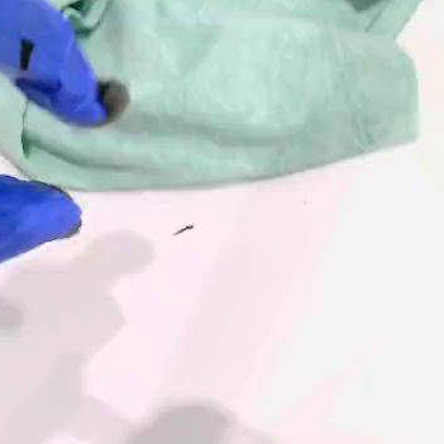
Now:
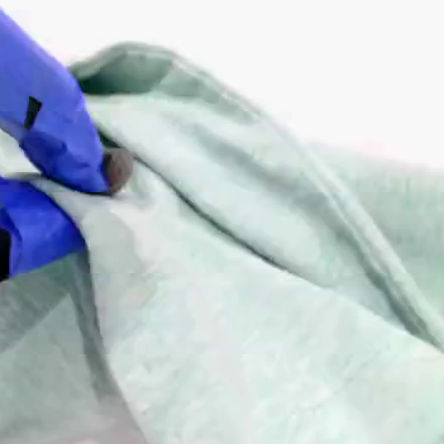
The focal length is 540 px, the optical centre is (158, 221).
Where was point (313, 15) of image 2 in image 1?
out of view
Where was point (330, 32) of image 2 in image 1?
out of view
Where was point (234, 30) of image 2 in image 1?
out of view
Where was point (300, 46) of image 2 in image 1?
out of view
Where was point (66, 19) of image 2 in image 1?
out of view
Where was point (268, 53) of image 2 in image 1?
out of view
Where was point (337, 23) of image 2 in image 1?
out of view
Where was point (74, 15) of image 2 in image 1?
out of view
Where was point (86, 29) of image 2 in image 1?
out of view
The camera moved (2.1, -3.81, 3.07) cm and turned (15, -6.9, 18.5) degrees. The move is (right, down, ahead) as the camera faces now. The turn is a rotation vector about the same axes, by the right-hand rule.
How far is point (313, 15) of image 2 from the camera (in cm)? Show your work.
In image 1: out of view, so can't triangulate
Depth: about 18.2 cm
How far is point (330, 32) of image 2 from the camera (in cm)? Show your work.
In image 1: out of view, so can't triangulate
Depth: about 17.8 cm
